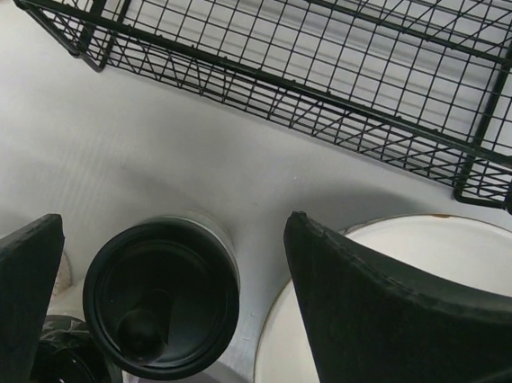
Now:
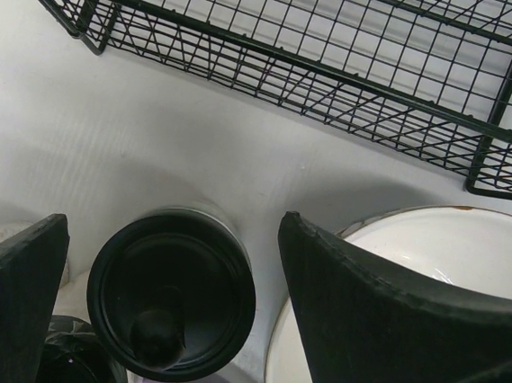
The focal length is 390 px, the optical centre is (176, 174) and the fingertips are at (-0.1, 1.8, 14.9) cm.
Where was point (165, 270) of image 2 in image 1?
[155, 274]
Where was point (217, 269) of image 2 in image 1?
[204, 274]
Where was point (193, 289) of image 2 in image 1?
[180, 292]
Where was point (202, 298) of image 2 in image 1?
[189, 300]
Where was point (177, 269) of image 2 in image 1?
[166, 273]
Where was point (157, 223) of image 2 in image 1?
[149, 231]
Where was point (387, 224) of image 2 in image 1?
[371, 231]
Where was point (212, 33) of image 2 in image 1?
[202, 57]
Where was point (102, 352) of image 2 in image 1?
[97, 350]
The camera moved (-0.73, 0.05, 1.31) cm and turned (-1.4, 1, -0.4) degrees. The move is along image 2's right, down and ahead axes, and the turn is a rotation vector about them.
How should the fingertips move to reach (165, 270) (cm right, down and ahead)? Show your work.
Same point in image 1: (155, 274)
Lens distortion: small
With the camera's turn undone = (155, 274) rotated by (1.4, -1, 0.4) degrees = (148, 264)
Parallax in x = 148 - 165 = -17 px
Pixels from centre = 148 - 176 = -28 px
Depth = (focal length · move right - pixels from centre · move ahead) / parallax = (390 · (-0.73) - (-28) · 1.31) / (-17) = (-284.7 - (-36.68)) / (-17) = -248.02 / (-17) = 14.6 cm
Right of the camera = (x - centre x) · depth / focal length = (165 - 176) · 14.6 / 390 = -0.4 cm
Down from the camera = (y - centre y) · depth / focal length = (270 - 174) · 14.6 / 390 = 3.6 cm
Offset = (right, down, depth) - fingertips = (-0.4, 3.6, 14.6) - (-0.1, 1.8, 14.9) = (-0.3, 1.8, -0.3) cm
Is that point where the fingertips would close? yes
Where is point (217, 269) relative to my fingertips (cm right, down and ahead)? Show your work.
Same point in image 1: (204, 274)
Lens distortion: small
With the camera's turn undone = (204, 274) rotated by (1.4, -1, 0.4) degrees = (196, 264)
Parallax in x = 196 - 217 = -21 px
Pixels from centre = 196 - 176 = 20 px
Depth = (focal length · move right - pixels from centre · move ahead) / parallax = (390 · (-0.73) - 20 · 1.31) / (-21) = (-284.7 - 26.2) / (-21) = -310.9 / (-21) = 14.8 cm
Right of the camera = (x - centre x) · depth / focal length = (217 - 176) · 14.8 / 390 = 1.6 cm
Down from the camera = (y - centre y) · depth / focal length = (269 - 174) · 14.8 / 390 = 3.6 cm
Offset = (right, down, depth) - fingertips = (1.6, 3.6, 14.8) - (-0.1, 1.8, 14.9) = (1.7, 1.8, -0.1) cm
Is that point where the fingertips would close? maybe
